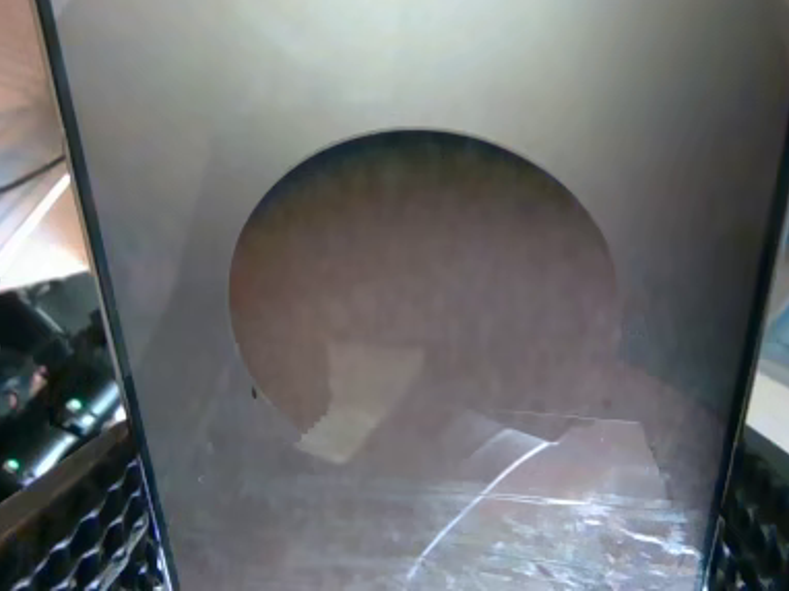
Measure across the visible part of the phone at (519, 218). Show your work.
Physical size ≈ 8.1 cm
Edges: (83, 218), (783, 218)
Apparent size = 783 − 83 = 700 px
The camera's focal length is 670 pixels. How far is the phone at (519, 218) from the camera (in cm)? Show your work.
Distance from the camera = focal length × physical size ÷ apparent size = 670 × 8.1 ÷ 700 = 7.8 cm
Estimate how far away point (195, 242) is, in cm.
8.0
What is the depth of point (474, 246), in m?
0.079
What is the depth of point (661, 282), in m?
0.079
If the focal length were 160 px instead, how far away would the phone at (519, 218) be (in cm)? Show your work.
Distance from the camera = focal length × physical size ÷ apparent size = 160 × 8.1 ÷ 700 = 1.9 cm
